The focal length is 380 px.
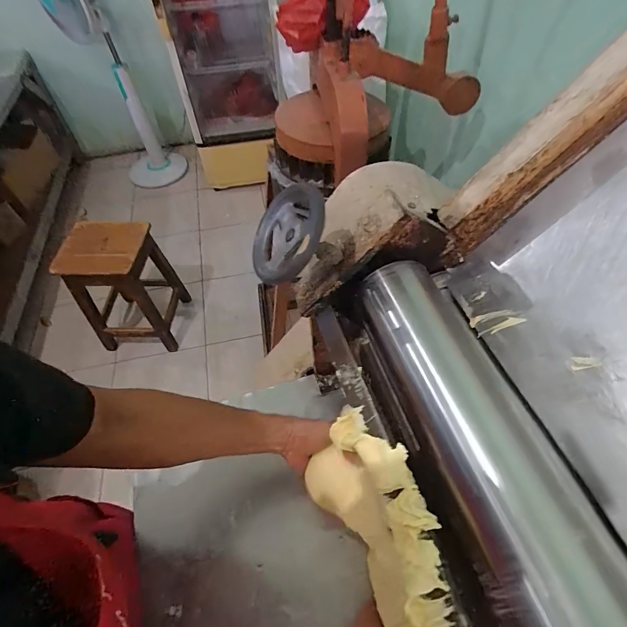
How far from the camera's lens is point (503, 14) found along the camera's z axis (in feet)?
3.145

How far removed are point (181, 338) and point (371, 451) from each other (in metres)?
1.557

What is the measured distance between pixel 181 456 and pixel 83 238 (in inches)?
49.31

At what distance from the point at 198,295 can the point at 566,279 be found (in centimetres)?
175.0

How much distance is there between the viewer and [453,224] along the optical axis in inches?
19.36

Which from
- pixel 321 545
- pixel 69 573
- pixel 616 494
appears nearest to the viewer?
pixel 69 573

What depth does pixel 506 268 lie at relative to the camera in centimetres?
50.5

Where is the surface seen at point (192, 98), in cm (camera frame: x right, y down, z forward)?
(-72.3, -127.8, 223.6)

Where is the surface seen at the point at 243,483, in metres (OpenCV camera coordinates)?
(-0.132, 0.321, 0.709)

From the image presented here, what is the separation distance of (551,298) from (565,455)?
17.8 centimetres

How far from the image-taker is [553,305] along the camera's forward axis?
44.9 centimetres

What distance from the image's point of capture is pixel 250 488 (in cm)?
70.7

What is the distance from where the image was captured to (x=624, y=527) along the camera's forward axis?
0.358m

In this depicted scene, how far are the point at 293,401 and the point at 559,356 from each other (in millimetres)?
476

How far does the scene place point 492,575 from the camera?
322 millimetres

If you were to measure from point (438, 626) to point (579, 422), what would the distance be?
0.250m

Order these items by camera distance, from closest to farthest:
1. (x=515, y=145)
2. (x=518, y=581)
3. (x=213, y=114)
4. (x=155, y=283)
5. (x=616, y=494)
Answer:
(x=518, y=581) → (x=616, y=494) → (x=515, y=145) → (x=155, y=283) → (x=213, y=114)

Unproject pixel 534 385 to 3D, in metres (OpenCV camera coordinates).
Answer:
(0.261, 0.084, 0.443)

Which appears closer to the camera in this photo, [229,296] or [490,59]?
[490,59]

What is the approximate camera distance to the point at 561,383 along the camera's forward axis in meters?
0.425

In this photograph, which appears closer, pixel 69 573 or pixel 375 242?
pixel 69 573

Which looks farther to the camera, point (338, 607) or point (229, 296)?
point (229, 296)

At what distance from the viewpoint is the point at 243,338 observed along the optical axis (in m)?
1.753
